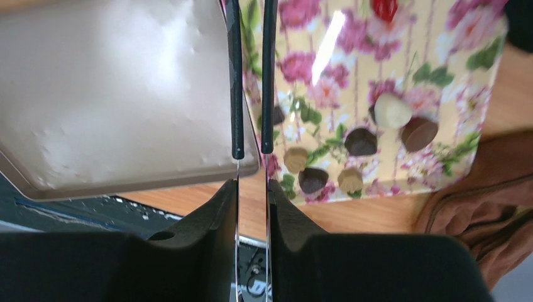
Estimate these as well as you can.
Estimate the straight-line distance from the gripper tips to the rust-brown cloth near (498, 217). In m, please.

0.339

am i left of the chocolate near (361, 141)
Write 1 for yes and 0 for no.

1

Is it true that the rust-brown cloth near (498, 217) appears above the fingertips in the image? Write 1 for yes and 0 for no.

0

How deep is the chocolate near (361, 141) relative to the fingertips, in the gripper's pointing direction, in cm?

9.9

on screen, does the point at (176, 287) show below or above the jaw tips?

below

